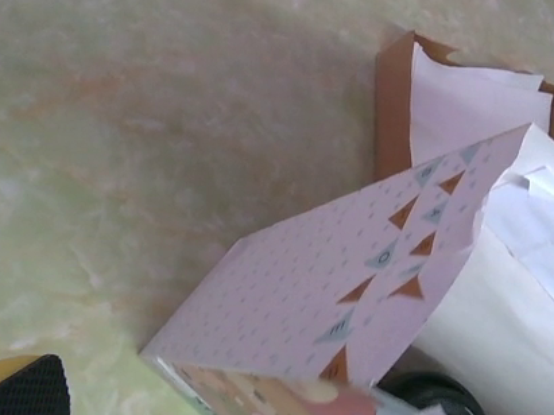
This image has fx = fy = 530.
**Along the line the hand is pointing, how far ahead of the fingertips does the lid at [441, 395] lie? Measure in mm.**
140 millimetres

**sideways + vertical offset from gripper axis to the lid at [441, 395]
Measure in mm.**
Right 70 millimetres, then down 182 millimetres

